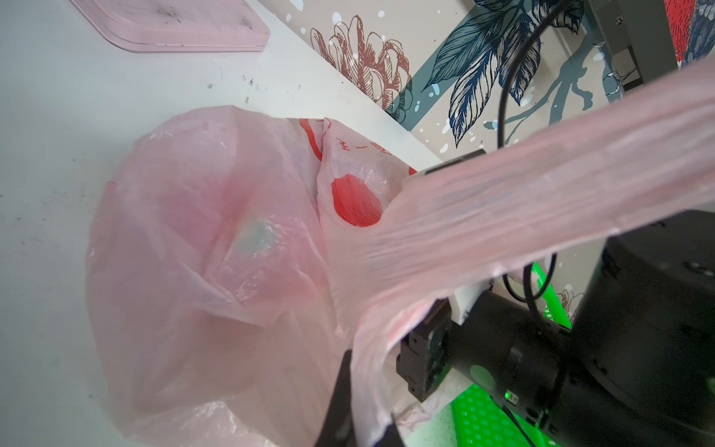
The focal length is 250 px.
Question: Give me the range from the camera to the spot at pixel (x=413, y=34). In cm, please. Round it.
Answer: About 50 cm.

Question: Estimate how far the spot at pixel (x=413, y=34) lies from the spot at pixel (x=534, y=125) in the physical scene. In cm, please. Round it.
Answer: About 39 cm.

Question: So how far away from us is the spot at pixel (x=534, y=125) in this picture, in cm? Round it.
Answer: About 65 cm.

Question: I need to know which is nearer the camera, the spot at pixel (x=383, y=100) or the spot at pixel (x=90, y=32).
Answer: The spot at pixel (x=90, y=32).

